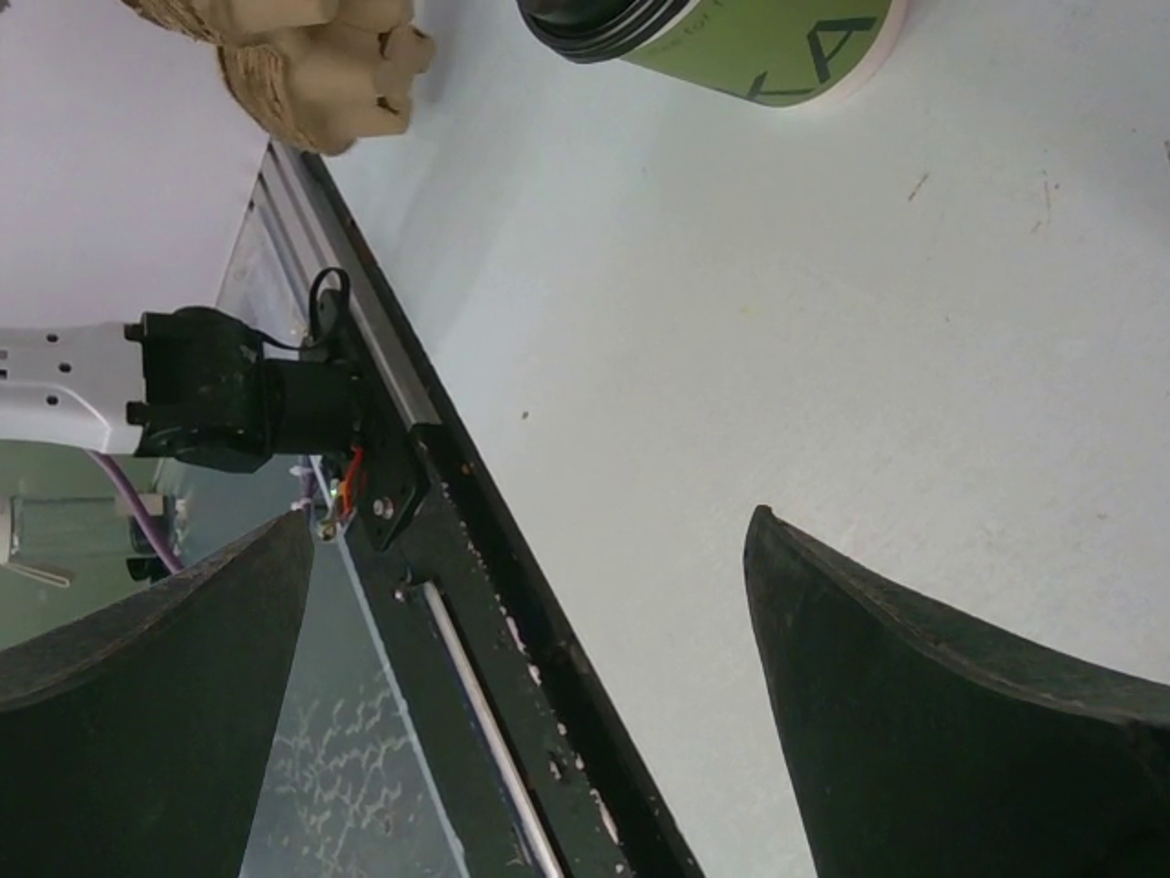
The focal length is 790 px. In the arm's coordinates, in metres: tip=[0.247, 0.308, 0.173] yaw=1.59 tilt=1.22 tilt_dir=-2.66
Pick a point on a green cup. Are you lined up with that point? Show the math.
Green cup: pixel (776, 53)
Spot straight below the gripper: (922, 525)
Gap right in the image: about -0.010 m
Gap up in the image: about 0.144 m
Image right, in the arm's axes = (cos(yaw), sin(yaw)) = (cos(1.59), sin(1.59)) = (-0.019, 1.000)
Image up, in the arm's axes = (-sin(yaw), cos(yaw)) = (-1.000, -0.019)
Move = gap right * image right + gap up * image up = -0.010 * (-0.019, 1.000) + 0.144 * (-1.000, -0.019) = (-0.144, -0.013) m
Goal = tip + move = (0.247, 0.308) + (-0.144, -0.013) = (0.103, 0.295) m
Length of the move = sqrt((-0.144)^2 + (-0.013)^2) = 0.145 m
Lined up (within 0.02 m)? 0.145 >= 0.02, so no
